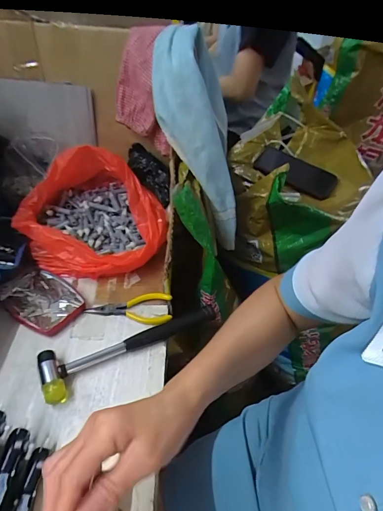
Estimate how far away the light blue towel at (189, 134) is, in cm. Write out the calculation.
Edge pixels: (176, 25), (227, 250)
Real size across the line of sight: about 35.3 cm
Size in pixels = sqrt((227 - 176)^2 + (250 - 25)^2) = 231 px
Focal length: about 330 px
Distance from the camera = focal length * real size / size in pixels = 330 * 35.3 / 231 = 50.4 cm
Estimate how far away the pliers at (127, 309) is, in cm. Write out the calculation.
Edge pixels: (84, 312), (171, 296)
Real size across the line of sight: about 12.7 cm
Size in pixels = sqrt((171 - 84)^2 + (312 - 296)^2) = 88 px
Distance from the camera = focal length * real size / size in pixels = 330 * 12.7 / 88 = 47.6 cm
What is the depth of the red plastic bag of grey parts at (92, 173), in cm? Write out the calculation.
Edge pixels: (54, 159), (145, 264)
Real size across the line of sight: about 22.9 cm
Size in pixels = sqrt((145 - 54)^2 + (264 - 159)^2) = 139 px
Distance from the camera = focal length * real size / size in pixels = 330 * 22.9 / 139 = 54.4 cm
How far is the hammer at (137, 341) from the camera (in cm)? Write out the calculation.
Edge pixels: (37, 365), (215, 316)
Real size across the line of sight: about 24.1 cm
Size in pixels = sqrt((215 - 37)^2 + (365 - 316)^2) = 185 px
Distance from the camera = focal length * real size / size in pixels = 330 * 24.1 / 185 = 43.0 cm
